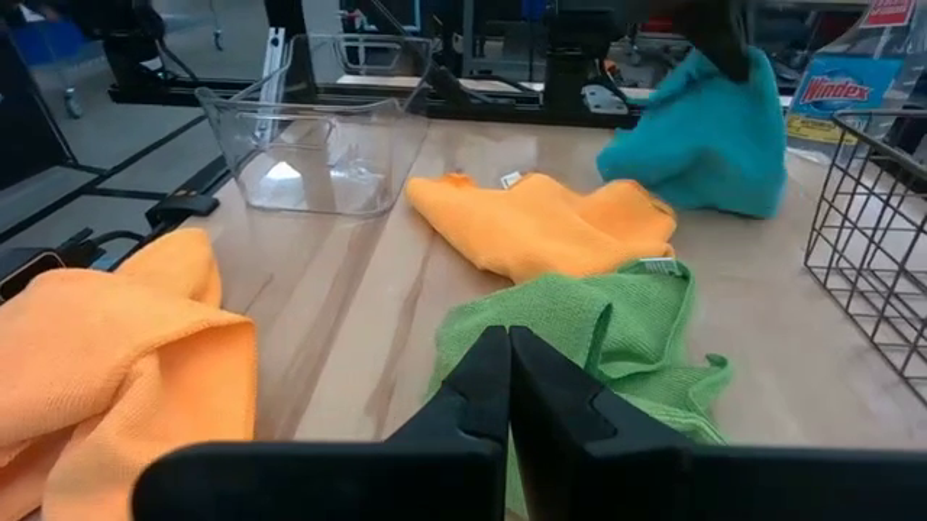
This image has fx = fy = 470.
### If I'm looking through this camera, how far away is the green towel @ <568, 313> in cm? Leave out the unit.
20.5

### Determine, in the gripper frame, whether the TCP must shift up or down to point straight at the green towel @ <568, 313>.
down

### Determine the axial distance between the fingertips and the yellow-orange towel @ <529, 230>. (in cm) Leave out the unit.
25.0

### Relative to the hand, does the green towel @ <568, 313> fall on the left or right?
right

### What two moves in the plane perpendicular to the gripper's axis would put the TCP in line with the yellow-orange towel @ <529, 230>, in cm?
3.8 right, 4.8 down

